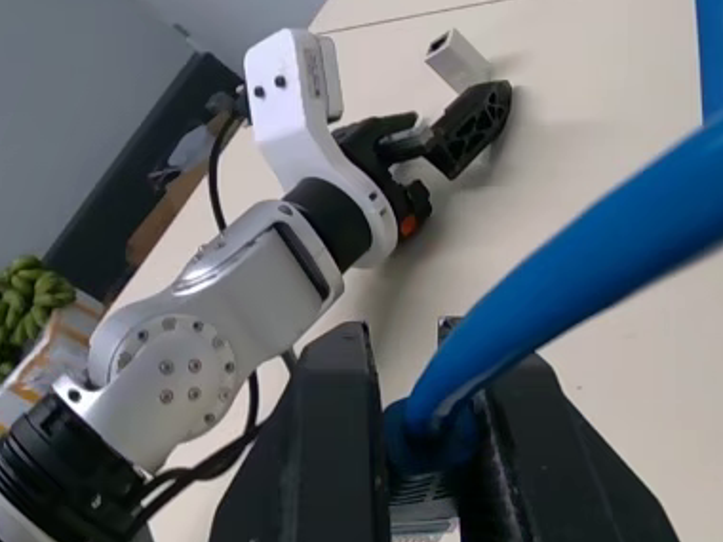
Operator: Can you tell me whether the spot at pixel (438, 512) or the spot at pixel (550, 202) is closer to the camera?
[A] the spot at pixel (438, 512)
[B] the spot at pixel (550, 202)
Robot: A
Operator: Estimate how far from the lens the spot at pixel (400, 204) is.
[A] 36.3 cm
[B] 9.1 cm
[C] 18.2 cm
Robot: A
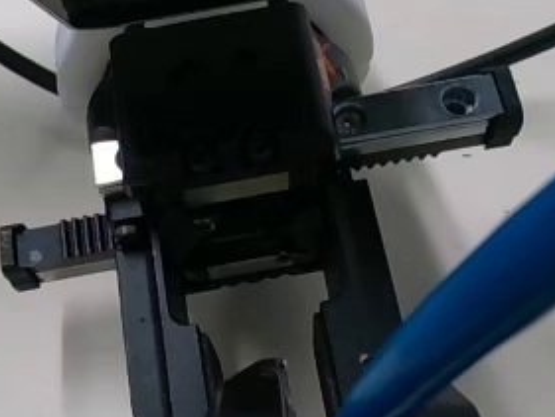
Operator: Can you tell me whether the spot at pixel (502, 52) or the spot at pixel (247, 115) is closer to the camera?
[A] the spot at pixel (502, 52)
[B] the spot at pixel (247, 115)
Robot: B
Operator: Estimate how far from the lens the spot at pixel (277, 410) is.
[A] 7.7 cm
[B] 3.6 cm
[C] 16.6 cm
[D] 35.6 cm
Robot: A
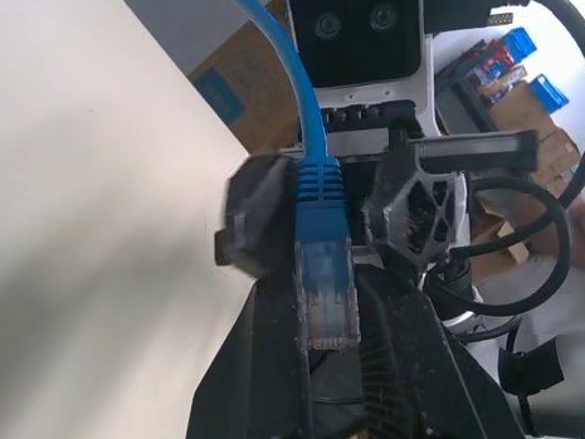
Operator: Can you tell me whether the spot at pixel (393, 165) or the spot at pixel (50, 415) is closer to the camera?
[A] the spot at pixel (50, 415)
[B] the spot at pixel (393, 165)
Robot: B
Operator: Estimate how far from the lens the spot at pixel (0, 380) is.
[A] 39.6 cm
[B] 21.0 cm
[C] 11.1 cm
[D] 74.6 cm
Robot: B
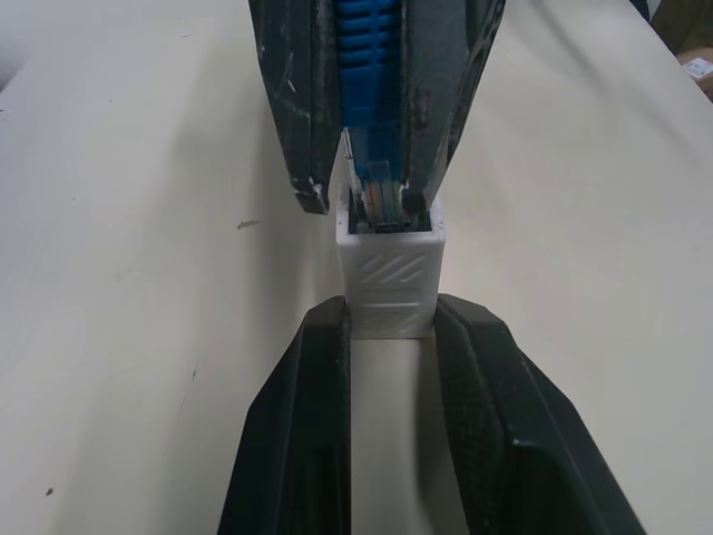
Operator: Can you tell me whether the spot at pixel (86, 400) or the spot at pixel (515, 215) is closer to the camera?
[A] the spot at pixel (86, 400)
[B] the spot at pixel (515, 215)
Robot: A
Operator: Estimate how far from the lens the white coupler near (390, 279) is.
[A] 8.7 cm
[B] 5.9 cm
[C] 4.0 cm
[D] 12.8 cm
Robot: A
